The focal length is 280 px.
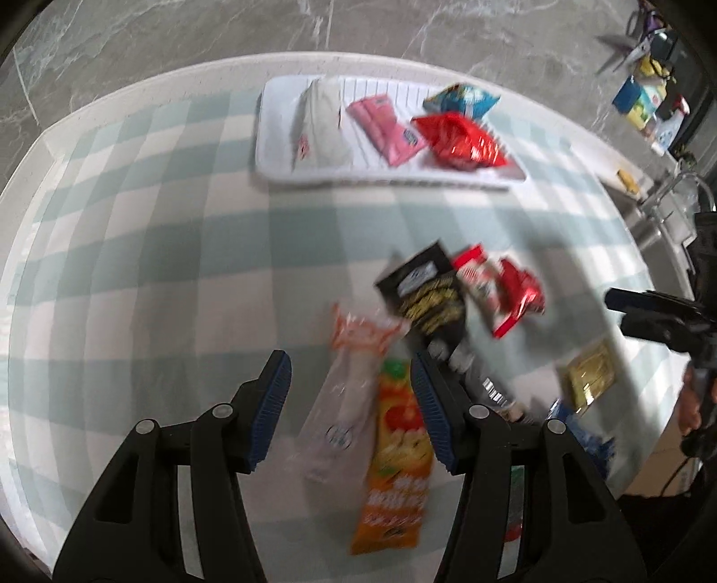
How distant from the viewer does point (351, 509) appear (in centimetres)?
12.4

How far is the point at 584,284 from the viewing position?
22.7 centimetres

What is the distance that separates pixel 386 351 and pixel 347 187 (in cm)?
14.0

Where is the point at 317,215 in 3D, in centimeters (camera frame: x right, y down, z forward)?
(-2.4, -5.6, 20.6)

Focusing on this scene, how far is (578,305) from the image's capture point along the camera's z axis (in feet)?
0.699

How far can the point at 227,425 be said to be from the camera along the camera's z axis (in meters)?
0.067

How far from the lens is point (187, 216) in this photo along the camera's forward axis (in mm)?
189

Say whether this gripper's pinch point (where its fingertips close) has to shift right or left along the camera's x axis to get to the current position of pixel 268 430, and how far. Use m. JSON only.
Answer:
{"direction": "left", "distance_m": 0.026}

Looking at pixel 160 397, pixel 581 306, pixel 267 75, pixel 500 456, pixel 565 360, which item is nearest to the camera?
pixel 500 456

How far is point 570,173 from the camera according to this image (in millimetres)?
336

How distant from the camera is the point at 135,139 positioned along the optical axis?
224 millimetres

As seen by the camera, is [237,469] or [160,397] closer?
[237,469]

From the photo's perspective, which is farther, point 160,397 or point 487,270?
point 487,270

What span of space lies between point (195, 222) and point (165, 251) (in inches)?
1.31

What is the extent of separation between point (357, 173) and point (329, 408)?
0.163 m

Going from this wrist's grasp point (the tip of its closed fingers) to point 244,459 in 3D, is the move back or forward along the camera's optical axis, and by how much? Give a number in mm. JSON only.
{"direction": "back", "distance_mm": 71}

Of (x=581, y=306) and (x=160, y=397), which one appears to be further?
(x=581, y=306)

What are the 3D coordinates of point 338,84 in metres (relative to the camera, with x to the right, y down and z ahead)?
(-0.012, -0.235, 0.256)

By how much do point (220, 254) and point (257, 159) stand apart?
7.7cm

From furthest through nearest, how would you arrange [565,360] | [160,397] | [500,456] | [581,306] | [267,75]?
[267,75]
[581,306]
[565,360]
[160,397]
[500,456]

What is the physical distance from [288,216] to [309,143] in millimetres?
70

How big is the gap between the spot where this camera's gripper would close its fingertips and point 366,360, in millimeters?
37

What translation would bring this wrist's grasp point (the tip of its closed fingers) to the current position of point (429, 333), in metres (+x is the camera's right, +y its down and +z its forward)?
(0.047, -0.008, 0.023)

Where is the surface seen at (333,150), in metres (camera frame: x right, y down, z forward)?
(-0.012, -0.112, 0.204)

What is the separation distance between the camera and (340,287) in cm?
18.4

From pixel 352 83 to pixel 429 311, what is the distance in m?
0.300

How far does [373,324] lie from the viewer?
17.3cm
